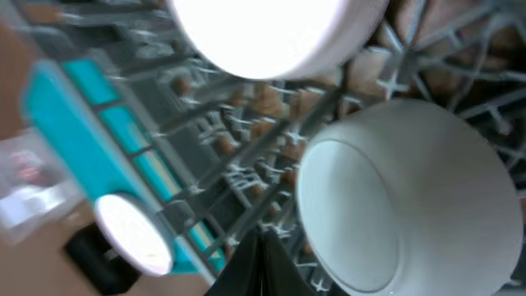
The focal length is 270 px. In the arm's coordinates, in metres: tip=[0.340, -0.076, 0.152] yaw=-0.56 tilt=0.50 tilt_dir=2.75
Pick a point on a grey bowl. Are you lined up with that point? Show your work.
Grey bowl: pixel (402, 197)
Spot straight below the gripper: (352, 111)
Gap right in the picture ≈ 0.043 m
Gap up in the picture ≈ 0.000 m
Picture right, in the arm's axes = (cos(yaw), sin(yaw)) = (cos(-0.56), sin(-0.56)) = (0.847, -0.531)
Picture up, in the arm's axes = (-sin(yaw), cos(yaw)) = (0.531, 0.847)
Move = gap right × picture right + gap up × picture up = 0.043 × (0.847, -0.531) + 0.000 × (0.531, 0.847) = (0.036, -0.023) m
New position = tip + move = (0.340, -0.076) + (0.036, -0.023) = (0.376, -0.099) m
Length of the move = √(0.036² + (-0.023)²) = 0.043 m
Lined up (within 0.02 m)? 0.043 ≥ 0.02, so no
